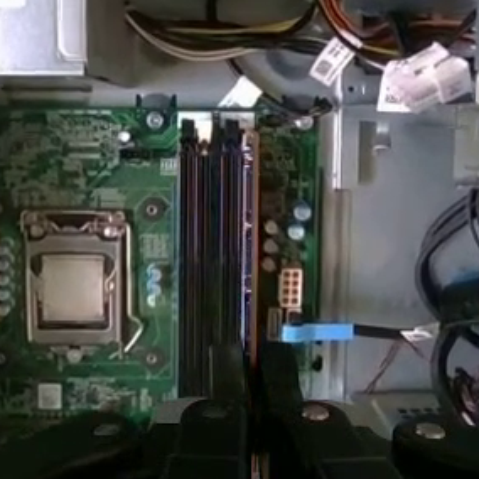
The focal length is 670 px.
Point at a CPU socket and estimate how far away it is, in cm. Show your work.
Position in the image: (75, 248)
Edge pixels: (75, 211), (75, 344)
Apparent span = 344 - 211 = 133 px
Physical span ~ 6.6 cm
Depth = focal length * physical span / apparent span = 670 * 6.6 / 133 = 33.2 cm
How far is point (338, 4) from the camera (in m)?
0.283
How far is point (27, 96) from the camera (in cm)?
32.3
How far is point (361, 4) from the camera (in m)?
0.286
